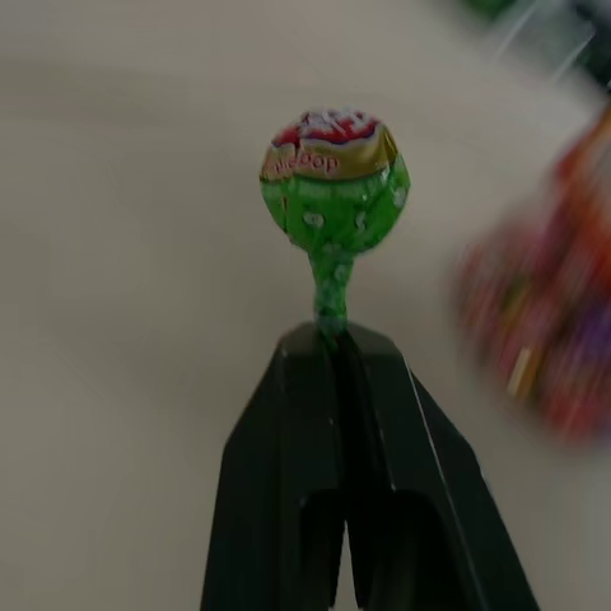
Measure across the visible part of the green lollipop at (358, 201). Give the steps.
Actual span ≈ 2.8 cm
Edges: (286, 234), (409, 179)
Span in the image = √((409 - 286)² + (234 - 179)²) = 135 px
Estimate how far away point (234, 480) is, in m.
0.06
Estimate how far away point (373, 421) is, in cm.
6.6
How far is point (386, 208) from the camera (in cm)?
9.9
